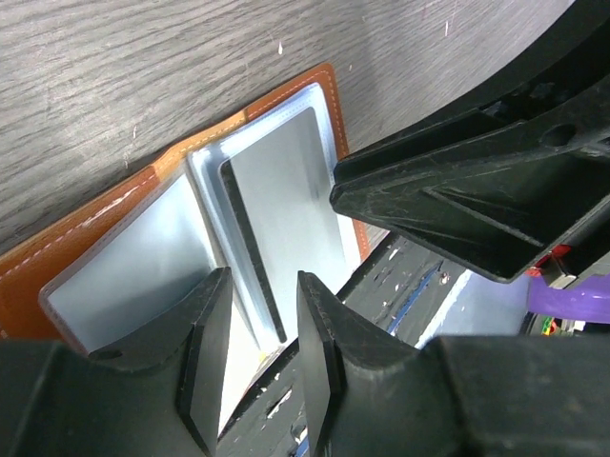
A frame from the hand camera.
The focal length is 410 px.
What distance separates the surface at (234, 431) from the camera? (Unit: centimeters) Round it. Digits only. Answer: 18
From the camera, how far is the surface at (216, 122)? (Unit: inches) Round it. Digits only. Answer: 6
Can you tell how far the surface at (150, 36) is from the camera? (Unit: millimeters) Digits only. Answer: 116
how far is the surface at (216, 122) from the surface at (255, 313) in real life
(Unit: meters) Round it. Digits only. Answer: 0.08
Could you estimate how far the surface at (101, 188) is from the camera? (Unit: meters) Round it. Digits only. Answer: 0.11
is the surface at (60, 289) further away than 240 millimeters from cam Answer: No.
